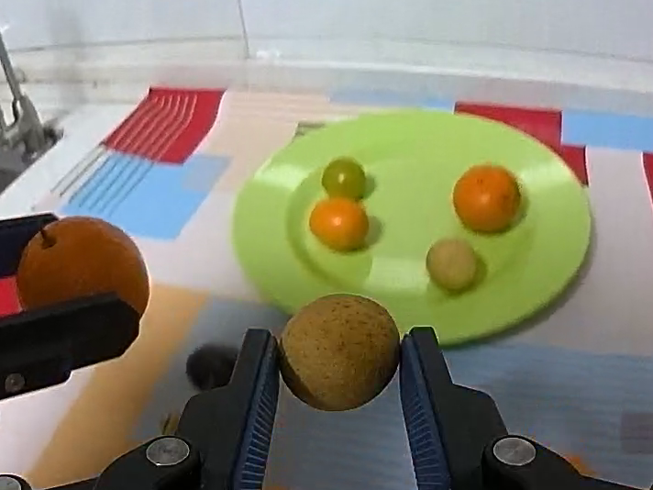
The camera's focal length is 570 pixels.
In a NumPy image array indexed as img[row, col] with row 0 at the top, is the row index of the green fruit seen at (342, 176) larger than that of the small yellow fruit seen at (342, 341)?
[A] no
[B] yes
A
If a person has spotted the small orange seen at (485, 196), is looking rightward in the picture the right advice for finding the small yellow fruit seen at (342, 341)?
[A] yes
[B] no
B
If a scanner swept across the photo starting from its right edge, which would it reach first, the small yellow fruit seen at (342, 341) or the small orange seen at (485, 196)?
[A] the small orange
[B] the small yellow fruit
A
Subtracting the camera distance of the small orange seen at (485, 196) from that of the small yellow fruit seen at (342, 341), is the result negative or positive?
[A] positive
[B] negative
B
